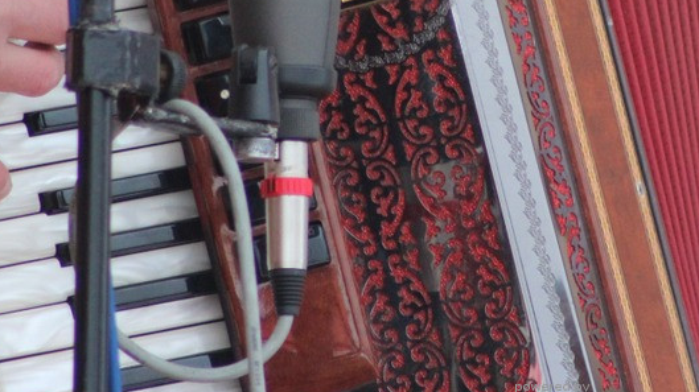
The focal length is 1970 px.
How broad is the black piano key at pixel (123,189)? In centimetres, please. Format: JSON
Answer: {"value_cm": 1.0}
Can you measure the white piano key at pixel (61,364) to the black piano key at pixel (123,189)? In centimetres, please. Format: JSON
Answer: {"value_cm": 8.3}
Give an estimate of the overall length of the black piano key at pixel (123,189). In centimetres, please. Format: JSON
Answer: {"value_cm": 7.0}
